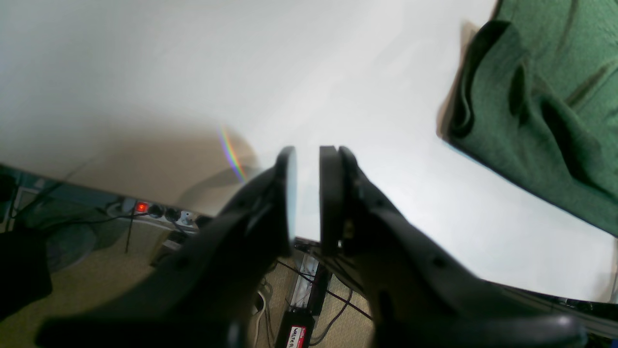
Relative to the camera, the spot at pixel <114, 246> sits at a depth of 69 centimetres.
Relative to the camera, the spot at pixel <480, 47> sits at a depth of 19 centimetres.
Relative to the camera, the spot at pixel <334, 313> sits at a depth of 95 centimetres.
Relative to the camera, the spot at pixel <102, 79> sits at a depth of 12 centimetres.
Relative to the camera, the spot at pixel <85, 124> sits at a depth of 12 centimetres.
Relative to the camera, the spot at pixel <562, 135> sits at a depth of 22 centimetres.
